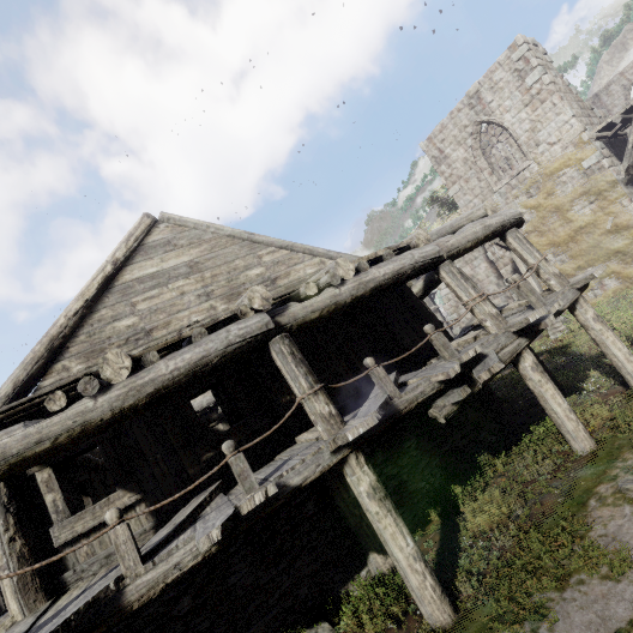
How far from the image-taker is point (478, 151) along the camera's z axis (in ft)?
60.9

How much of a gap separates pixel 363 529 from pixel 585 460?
4.18m

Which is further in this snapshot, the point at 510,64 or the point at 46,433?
the point at 510,64

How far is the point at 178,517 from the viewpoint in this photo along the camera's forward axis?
5709 mm

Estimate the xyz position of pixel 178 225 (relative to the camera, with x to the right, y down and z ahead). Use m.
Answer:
(-3.20, -2.07, 9.21)

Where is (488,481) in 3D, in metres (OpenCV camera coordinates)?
(3.74, 3.59, 7.99)

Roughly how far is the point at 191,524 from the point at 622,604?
520 centimetres

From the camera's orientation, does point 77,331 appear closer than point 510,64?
Yes

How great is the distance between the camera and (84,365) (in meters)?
7.65

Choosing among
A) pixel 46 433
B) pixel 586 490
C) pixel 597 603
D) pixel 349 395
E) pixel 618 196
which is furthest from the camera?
pixel 618 196

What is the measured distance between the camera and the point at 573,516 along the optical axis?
526cm

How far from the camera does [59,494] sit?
21.0 ft

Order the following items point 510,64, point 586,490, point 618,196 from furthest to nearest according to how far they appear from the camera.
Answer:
point 510,64 → point 618,196 → point 586,490

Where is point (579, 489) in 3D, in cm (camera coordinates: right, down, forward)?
(419, 277, 578)

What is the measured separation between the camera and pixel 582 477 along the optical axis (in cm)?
606

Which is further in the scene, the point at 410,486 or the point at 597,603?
the point at 410,486

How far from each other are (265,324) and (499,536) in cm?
511

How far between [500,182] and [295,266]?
44.7ft

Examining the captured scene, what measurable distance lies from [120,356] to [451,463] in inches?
280

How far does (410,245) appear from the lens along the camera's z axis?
8.30 m

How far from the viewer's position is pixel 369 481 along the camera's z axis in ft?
17.8

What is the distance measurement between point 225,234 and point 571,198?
1494 cm

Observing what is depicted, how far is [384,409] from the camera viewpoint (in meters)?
5.64
